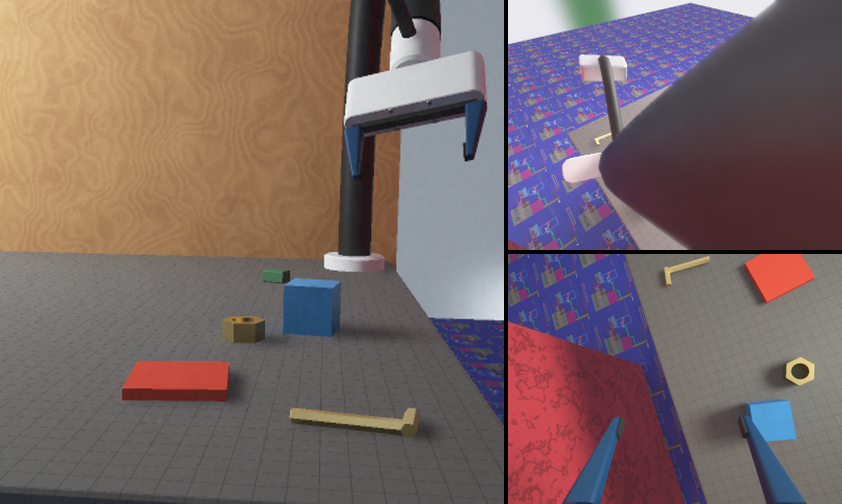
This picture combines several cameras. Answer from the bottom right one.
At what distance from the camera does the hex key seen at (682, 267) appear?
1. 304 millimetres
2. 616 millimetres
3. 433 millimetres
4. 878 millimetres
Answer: 1.
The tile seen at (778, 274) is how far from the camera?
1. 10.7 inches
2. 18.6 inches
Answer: 1.
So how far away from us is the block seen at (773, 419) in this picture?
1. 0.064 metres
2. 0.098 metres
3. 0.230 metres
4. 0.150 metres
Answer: 3.
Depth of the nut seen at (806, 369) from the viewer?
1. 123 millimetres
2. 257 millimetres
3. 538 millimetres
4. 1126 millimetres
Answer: 2.
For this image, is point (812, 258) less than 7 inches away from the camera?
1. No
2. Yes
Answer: 1.
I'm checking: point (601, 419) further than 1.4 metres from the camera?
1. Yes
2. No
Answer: 2.
